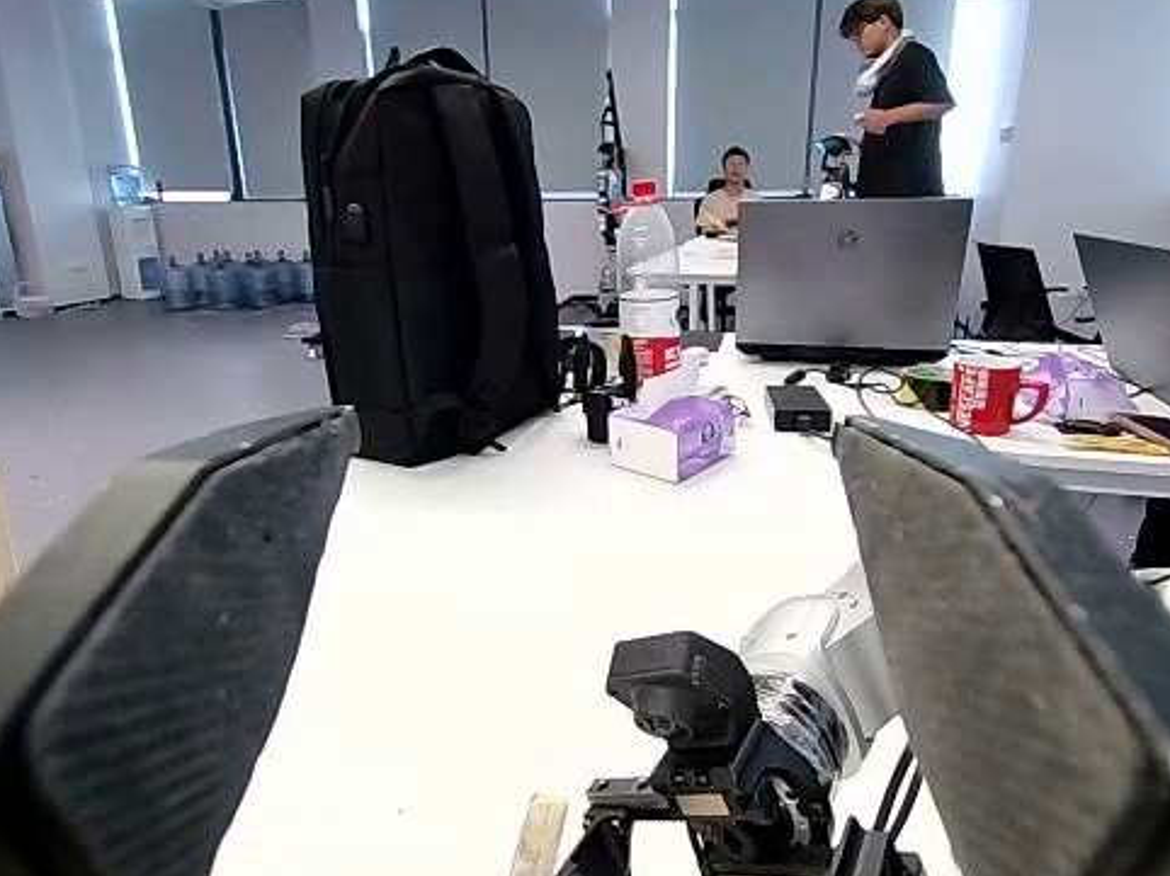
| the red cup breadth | 0.093 m |
